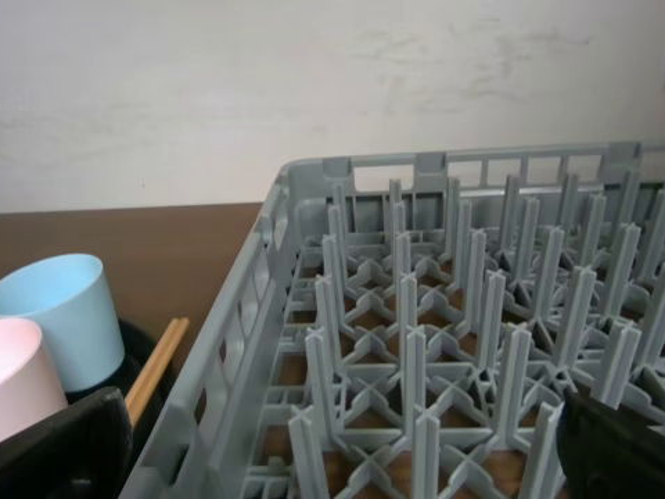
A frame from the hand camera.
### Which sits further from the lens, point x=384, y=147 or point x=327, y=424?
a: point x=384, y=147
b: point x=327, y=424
a

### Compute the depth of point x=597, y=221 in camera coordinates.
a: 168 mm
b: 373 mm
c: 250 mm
b

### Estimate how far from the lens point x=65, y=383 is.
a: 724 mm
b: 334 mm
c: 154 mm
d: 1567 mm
b

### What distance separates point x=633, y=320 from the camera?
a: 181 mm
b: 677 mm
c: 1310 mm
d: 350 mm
d

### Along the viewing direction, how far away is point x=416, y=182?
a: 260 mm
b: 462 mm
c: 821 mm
b

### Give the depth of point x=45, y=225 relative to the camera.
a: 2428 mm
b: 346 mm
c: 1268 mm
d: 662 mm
d

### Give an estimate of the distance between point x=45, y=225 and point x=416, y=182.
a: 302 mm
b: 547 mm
b

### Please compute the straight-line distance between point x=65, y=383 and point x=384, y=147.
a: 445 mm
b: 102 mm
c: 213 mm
a

